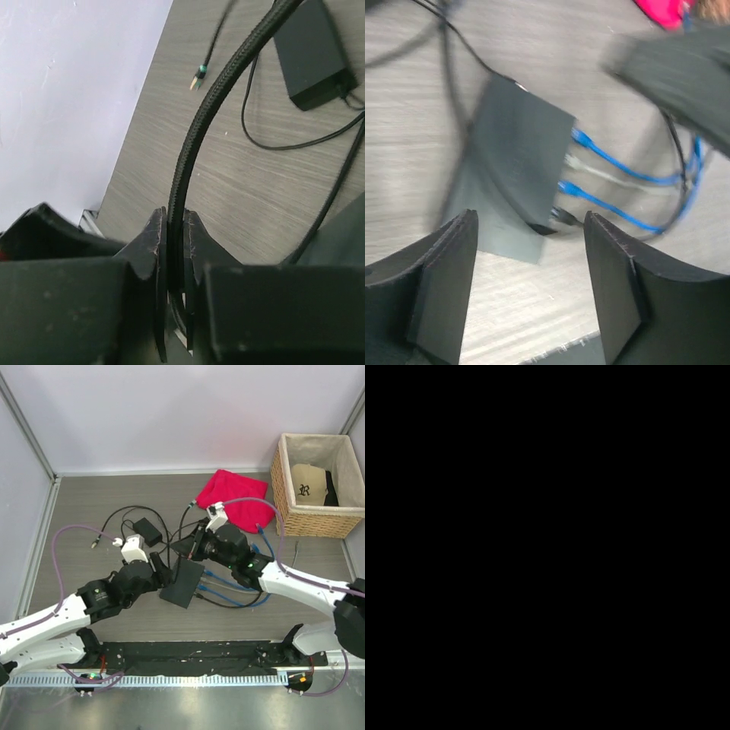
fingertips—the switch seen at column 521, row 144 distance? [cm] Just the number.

15

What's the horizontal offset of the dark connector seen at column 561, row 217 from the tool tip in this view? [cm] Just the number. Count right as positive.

+3

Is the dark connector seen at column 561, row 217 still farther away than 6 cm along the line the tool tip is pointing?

yes

